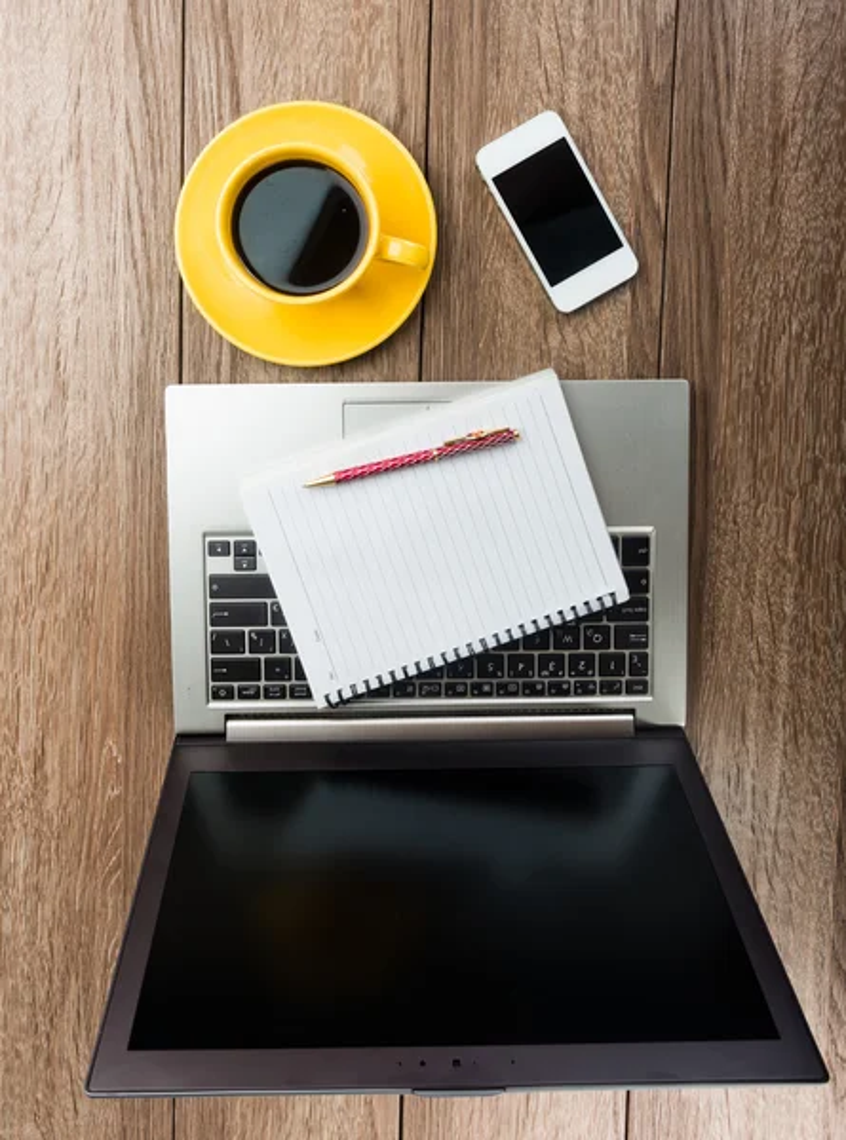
how long is the thing, the laptop keyboard
A rough figure will do. Write numbers in words.
=> twenty-eight centimetres
What gripper opening do I need for the yellow coffee cup at pixel 305,225? A rough figure will do. Write numbers in words.
=> ten centimetres
Before I do anything, I need to know how wide the white smartphone at pixel 557,211 is. A rough figure will do. Write numbers in words.
=> six centimetres
Looking at this photo, what's the depth of the laptop at pixel 436,819? A rough figure will do. Write numbers in words.
=> seventy-six centimetres
